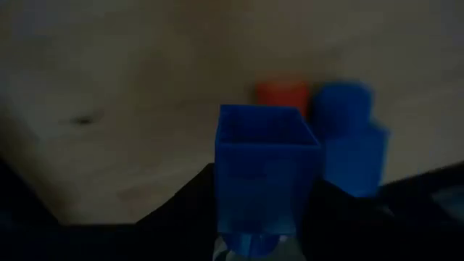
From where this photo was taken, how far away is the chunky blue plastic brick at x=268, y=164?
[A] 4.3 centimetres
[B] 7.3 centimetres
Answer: B
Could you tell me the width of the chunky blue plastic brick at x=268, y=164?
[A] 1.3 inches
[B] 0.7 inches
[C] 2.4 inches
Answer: A
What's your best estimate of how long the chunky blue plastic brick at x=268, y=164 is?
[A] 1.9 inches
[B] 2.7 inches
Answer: A
